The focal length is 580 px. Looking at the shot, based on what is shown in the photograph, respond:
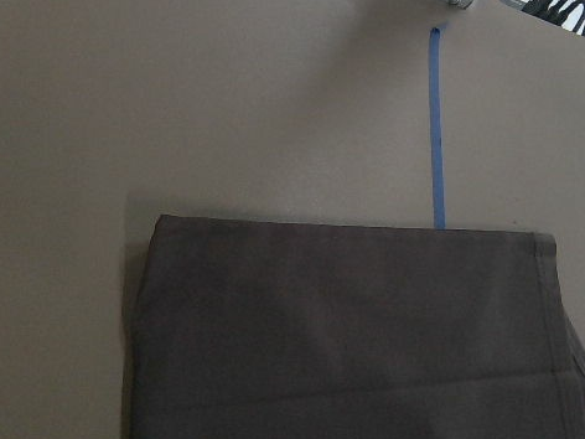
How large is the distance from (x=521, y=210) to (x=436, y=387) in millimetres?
167

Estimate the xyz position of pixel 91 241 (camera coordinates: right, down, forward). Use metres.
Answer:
(-0.111, 0.012, 0.321)

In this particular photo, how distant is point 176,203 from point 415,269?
0.561ft

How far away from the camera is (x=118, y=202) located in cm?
33.3

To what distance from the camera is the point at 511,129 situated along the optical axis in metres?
0.48

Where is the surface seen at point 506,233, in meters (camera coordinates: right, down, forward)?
(0.167, 0.011, 0.447)

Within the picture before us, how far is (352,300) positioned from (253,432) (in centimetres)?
10.2

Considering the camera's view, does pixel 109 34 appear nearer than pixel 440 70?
Yes

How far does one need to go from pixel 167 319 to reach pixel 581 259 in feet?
1.13

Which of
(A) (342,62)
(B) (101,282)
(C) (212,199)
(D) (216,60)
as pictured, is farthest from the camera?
(A) (342,62)

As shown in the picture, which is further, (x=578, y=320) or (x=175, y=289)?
(x=578, y=320)

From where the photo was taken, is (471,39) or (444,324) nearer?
(444,324)

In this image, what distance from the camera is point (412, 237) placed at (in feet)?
1.34

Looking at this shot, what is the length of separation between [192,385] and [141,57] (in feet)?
0.66

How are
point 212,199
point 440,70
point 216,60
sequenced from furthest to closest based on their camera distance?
point 440,70
point 216,60
point 212,199

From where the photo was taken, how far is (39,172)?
31.9 centimetres

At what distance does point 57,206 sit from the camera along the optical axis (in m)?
0.32

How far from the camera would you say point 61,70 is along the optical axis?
0.34 meters

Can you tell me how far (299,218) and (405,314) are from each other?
9.7 centimetres

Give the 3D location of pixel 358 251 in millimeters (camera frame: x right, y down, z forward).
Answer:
(45, 21, 387)

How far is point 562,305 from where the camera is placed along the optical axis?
447 mm

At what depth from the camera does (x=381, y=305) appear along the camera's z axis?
0.38 m

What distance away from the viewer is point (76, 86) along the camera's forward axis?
13.43 inches
